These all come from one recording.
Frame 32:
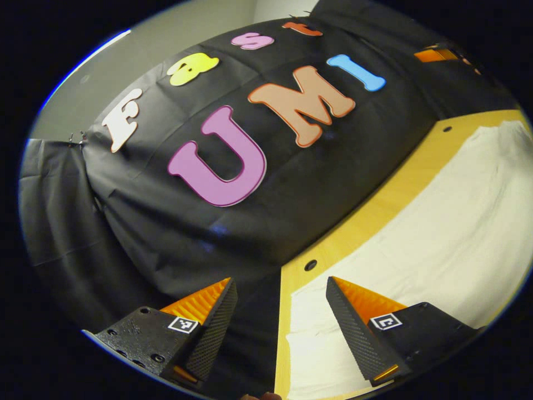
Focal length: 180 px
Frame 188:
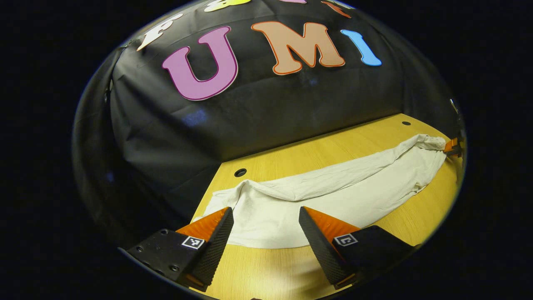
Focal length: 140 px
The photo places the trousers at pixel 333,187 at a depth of 0.283 metres.
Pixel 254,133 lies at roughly 0.533 metres from the camera.
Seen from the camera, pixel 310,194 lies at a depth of 0.286 metres.
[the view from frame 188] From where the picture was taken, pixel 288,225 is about 0.229 metres away.
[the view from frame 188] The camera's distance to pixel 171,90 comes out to 0.368 metres.
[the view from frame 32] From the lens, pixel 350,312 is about 0.073 metres away.
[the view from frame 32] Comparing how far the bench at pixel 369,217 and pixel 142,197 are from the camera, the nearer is the bench at pixel 369,217.
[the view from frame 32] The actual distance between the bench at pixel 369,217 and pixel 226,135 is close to 0.593 metres.
